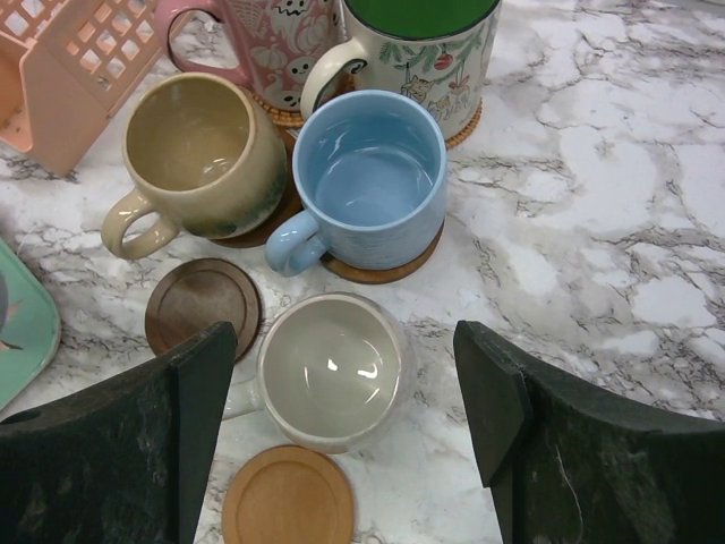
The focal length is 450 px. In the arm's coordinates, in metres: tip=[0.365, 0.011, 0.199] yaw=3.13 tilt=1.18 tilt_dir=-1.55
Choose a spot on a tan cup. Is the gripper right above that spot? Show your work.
Tan cup: at (205, 155)
Spot straight below the gripper: (365, 370)
Offset right in the picture ≈ -0.120 m
Offset up in the picture ≈ 0.161 m
Picture right, in the arm's axes = (cos(yaw), sin(yaw)) = (cos(3.13), sin(3.13)) = (-1.000, 0.012)
Picture up, in the arm's axes = (-sin(yaw), cos(yaw)) = (-0.012, -1.000)
Move = offset right * picture right + offset up * picture up = -0.120 * (-1.000, 0.012) + 0.161 * (-0.012, -1.000) = (0.118, -0.162) m
New position = tip + move = (0.365, 0.011) + (0.118, -0.162) = (0.483, -0.151) m
Distance to move = sqrt(0.118^2 + (-0.162)^2) = 0.200 m
Lined up (within 0.02 m)? 0.200 >= 0.02, so no
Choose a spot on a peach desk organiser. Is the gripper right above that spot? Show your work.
Peach desk organiser: at (74, 56)
Spot straight below the gripper: (365, 370)
Offset right in the picture ≈ -0.217 m
Offset up in the picture ≈ 0.232 m
Picture right, in the arm's axes = (cos(yaw), sin(yaw)) = (cos(3.13), sin(3.13)) = (-1.000, 0.012)
Picture up, in the arm's axes = (-sin(yaw), cos(yaw)) = (-0.012, -1.000)
Move = offset right * picture right + offset up * picture up = -0.217 * (-1.000, 0.012) + 0.232 * (-0.012, -1.000) = (0.214, -0.235) m
New position = tip + move = (0.365, 0.011) + (0.214, -0.235) = (0.579, -0.224) m
Distance to move = sqrt(0.214^2 + (-0.235)^2) = 0.318 m
Lined up (within 0.02 m)? 0.318 >= 0.02, so no
